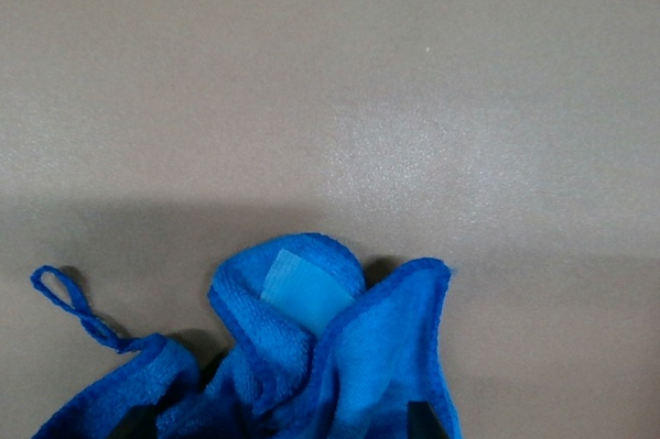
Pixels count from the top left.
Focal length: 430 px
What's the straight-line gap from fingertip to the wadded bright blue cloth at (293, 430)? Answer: 2.2 cm
